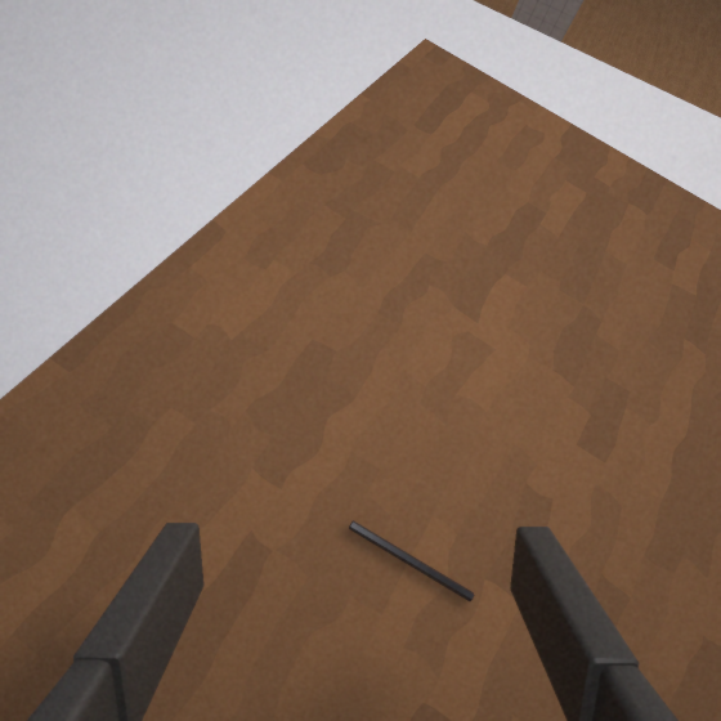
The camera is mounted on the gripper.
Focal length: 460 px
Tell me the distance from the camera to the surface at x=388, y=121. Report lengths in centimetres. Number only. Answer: 24.1
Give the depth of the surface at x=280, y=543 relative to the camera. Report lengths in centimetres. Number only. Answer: 14.7
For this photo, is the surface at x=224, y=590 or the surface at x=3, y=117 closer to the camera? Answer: surface at x=224, y=590
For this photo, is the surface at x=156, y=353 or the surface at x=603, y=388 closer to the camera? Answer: surface at x=156, y=353
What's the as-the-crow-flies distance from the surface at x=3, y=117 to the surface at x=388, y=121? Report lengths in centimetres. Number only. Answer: 17.6
